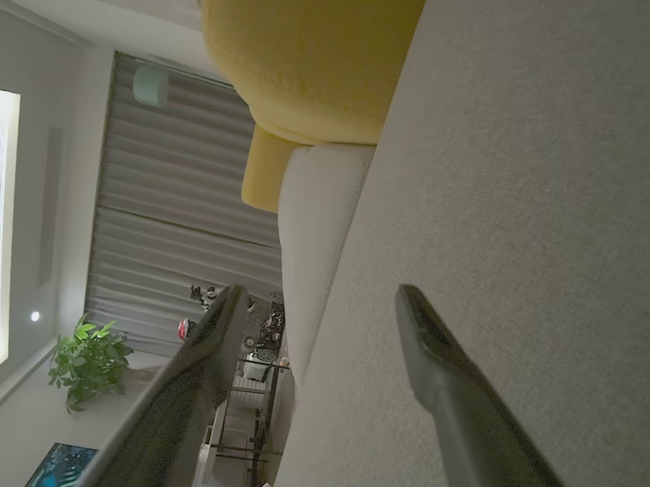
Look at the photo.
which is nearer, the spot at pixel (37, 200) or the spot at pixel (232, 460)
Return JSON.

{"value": "spot at pixel (232, 460)"}

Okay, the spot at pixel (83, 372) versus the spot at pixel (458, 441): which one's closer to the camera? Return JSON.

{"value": "spot at pixel (458, 441)"}

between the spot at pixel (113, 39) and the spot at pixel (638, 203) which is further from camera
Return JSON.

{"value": "spot at pixel (113, 39)"}

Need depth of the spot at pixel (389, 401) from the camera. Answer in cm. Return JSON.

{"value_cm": 27}

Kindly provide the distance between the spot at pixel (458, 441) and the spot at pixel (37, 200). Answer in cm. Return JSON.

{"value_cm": 406}

